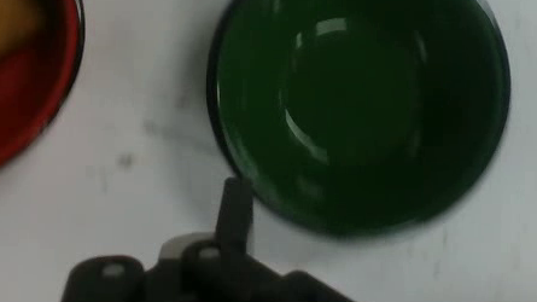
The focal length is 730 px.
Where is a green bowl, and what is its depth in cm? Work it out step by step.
Position in the image: (359, 80)
Edge pixels: (208, 84), (509, 84)
Size in pixels = 509 − 208 = 301 px
True size ≈ 16.2 cm
Depth = focal length × true size ÷ size in pixels = 730 × 16.2 ÷ 301 = 39.3 cm
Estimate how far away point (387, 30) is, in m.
0.431
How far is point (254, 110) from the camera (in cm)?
40.8
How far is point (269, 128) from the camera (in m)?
0.415
